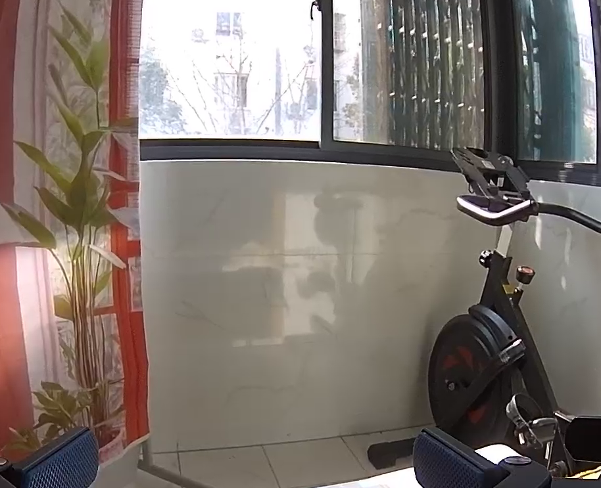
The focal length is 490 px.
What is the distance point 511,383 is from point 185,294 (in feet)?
3.339

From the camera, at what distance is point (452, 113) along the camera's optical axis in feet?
6.393

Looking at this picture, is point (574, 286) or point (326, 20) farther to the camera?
point (326, 20)

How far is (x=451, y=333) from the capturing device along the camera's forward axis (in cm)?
157.4

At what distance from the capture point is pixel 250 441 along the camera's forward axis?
1.636 metres

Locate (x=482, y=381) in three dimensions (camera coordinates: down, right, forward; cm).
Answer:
(39.2, 54.8, 135.1)

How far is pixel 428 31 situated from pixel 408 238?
2.932ft

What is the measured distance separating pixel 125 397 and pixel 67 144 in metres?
0.685

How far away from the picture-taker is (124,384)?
1.224 metres

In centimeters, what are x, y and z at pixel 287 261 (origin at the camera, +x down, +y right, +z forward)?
(5.8, -4.4, 160.4)

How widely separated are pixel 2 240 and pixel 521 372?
1350 mm

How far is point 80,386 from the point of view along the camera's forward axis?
1.091 meters

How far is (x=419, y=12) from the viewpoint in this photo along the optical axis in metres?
1.837

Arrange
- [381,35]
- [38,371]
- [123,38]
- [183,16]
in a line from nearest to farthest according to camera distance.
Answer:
1. [38,371]
2. [123,38]
3. [183,16]
4. [381,35]

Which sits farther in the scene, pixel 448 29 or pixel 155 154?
pixel 448 29

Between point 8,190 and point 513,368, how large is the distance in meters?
1.345

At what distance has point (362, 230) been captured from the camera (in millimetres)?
1668

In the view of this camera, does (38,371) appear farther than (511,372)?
No

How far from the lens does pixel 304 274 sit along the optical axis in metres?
1.627

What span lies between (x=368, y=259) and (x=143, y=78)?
98.4 cm

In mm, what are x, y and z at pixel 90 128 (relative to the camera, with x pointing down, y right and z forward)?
(-293, -496, 1091)

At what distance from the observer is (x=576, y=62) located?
1539mm

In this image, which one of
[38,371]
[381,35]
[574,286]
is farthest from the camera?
[381,35]
